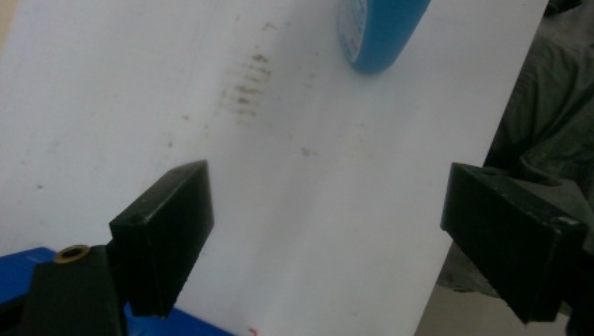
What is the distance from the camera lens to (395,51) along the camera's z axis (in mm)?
237

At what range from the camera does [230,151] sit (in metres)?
0.30

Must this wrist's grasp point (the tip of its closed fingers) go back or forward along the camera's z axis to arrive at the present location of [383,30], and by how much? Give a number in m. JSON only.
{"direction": "forward", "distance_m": 0.091}

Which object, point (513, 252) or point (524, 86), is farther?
point (524, 86)

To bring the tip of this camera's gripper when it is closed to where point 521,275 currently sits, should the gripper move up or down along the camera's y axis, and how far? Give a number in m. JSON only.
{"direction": "down", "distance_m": 0.017}

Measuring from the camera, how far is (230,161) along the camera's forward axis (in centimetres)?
30.4

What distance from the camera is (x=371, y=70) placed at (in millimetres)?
282

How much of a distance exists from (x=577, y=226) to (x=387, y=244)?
242 millimetres

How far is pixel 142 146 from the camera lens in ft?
1.02

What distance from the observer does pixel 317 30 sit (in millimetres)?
299

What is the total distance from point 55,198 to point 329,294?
0.30 m

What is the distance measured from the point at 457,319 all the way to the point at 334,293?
0.88m

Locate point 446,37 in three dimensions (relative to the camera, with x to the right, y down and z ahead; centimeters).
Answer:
(14.3, -12.6, 29.0)

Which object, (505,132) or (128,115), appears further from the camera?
(505,132)

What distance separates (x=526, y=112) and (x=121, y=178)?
0.50 metres

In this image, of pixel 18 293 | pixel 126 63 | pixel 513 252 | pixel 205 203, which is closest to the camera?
pixel 513 252

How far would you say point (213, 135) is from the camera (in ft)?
1.00

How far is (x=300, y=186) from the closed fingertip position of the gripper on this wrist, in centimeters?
18.7

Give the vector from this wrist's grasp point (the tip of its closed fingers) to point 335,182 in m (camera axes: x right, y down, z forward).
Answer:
(0.028, 0.007, 0.184)

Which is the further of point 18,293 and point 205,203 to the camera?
point 18,293

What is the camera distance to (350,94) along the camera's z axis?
29.6cm

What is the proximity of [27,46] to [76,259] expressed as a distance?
380 mm

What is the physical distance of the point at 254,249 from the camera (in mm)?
303

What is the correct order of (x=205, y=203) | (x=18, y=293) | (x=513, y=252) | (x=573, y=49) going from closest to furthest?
(x=513, y=252) < (x=205, y=203) < (x=18, y=293) < (x=573, y=49)

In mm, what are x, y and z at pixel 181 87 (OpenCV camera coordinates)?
(-118, -82, 308)

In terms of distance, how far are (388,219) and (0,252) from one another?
0.41m

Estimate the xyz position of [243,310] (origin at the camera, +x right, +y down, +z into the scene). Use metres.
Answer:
(-0.054, 0.142, 0.304)
